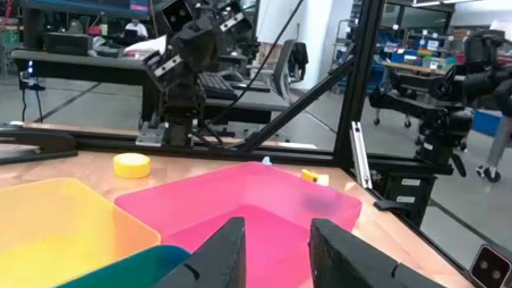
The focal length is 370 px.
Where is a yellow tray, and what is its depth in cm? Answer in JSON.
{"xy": [0, 229], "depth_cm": 38.7}
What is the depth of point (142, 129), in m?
0.826
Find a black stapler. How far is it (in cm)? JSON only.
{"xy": [30, 140], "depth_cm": 69.6}
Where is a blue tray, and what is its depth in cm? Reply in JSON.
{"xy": [120, 286], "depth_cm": 29.1}
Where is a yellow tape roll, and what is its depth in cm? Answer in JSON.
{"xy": [133, 166], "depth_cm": 61.7}
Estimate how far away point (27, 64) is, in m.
1.022
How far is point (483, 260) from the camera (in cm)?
42.9
